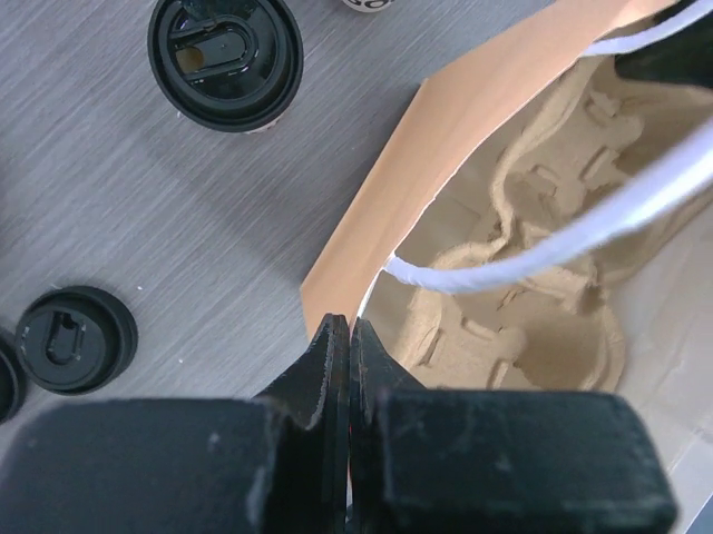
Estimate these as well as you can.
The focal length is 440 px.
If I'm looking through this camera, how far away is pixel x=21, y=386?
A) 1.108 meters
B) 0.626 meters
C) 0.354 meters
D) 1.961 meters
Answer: C
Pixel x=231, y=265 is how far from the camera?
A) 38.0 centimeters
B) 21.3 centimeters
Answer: A
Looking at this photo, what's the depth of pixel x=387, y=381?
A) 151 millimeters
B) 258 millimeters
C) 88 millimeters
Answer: C
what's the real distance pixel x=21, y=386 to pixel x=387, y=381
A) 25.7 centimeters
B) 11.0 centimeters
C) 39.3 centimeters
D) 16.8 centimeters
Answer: C
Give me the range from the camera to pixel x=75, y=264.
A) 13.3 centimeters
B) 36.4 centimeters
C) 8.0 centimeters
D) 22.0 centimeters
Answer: B
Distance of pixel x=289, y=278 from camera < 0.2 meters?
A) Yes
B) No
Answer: B
